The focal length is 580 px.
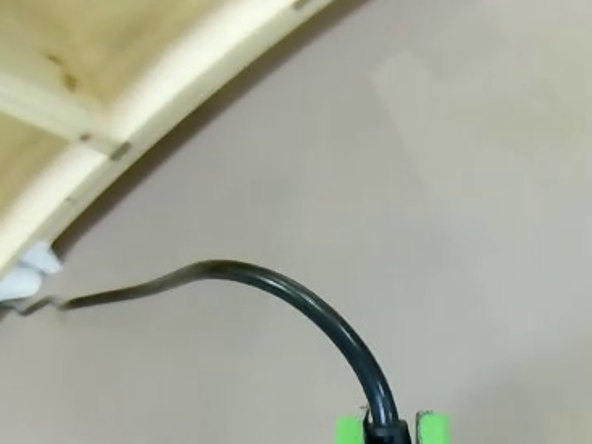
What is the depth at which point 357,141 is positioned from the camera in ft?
1.53

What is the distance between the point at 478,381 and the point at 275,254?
189 mm

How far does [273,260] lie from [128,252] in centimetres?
14.7

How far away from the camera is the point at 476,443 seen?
0.39m

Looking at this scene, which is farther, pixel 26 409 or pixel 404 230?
pixel 26 409

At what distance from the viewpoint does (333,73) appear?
484 mm

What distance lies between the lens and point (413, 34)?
1.530 ft

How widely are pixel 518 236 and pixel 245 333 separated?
22.8 centimetres

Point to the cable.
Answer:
(300,294)

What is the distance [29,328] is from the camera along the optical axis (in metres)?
0.56

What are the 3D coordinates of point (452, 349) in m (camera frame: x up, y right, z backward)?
(-0.092, 0.114, -0.408)

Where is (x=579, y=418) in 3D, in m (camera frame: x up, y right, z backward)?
(-0.138, 0.201, -0.363)

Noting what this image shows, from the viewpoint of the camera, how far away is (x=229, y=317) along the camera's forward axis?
0.48 m

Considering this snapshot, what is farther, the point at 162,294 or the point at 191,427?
the point at 162,294

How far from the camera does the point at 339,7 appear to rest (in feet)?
1.62

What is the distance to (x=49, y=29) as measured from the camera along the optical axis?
0.47 metres

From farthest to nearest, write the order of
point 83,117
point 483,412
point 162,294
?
point 162,294
point 83,117
point 483,412

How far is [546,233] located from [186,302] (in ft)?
0.98
